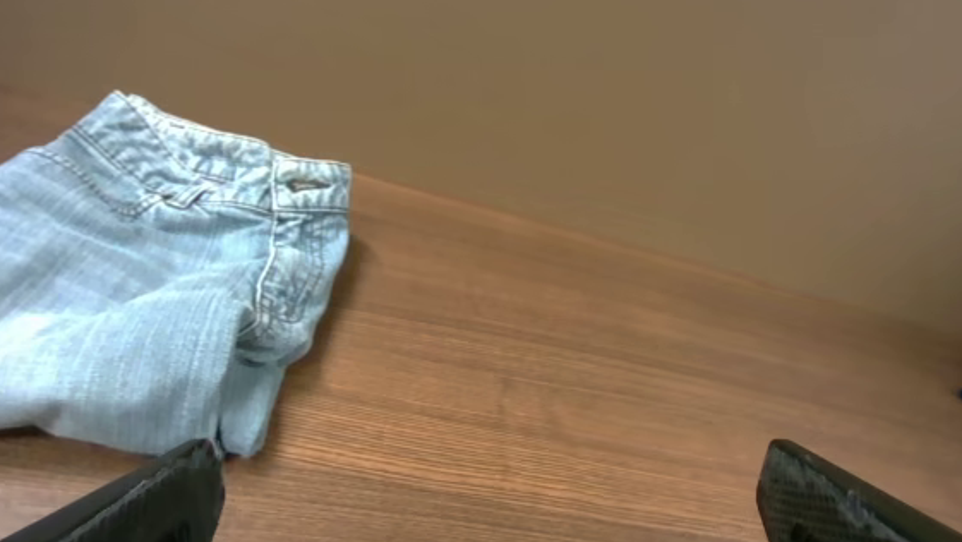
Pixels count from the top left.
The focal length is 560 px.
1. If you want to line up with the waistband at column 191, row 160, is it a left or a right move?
Hmm, left.
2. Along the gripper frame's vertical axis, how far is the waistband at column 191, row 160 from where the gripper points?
The gripper should go 1.4 in down.
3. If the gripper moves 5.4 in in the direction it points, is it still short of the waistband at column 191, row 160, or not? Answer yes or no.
yes
